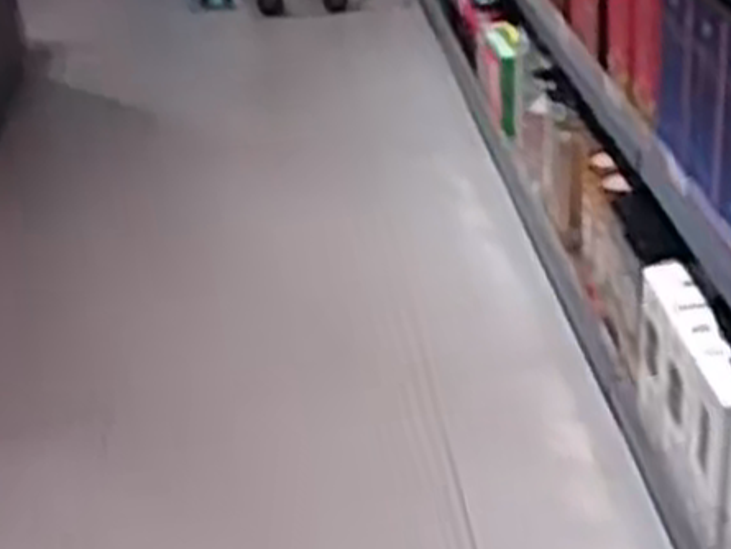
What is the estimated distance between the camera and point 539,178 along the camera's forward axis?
2575 mm

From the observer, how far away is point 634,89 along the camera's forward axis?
197.7cm

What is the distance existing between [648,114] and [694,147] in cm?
23.1

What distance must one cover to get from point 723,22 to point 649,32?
438 mm

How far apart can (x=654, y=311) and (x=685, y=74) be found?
1.187ft

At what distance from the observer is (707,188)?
1.75 m

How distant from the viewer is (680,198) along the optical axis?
176.8 cm

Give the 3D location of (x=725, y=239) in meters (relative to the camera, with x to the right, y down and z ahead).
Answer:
(0.464, -0.046, 1.654)

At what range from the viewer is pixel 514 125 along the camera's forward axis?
2.81 m

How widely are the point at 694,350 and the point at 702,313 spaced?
53 millimetres

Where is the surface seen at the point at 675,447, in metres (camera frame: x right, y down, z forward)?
(0.437, 0.245, 1.814)

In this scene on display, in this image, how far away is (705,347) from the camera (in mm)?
1726

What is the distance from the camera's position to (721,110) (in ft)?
5.36

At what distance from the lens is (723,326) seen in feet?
5.57

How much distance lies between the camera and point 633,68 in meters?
1.98

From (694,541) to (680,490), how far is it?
0.07 m

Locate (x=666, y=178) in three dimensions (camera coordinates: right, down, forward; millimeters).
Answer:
(418, -134, 1791)

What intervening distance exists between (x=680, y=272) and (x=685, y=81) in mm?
274
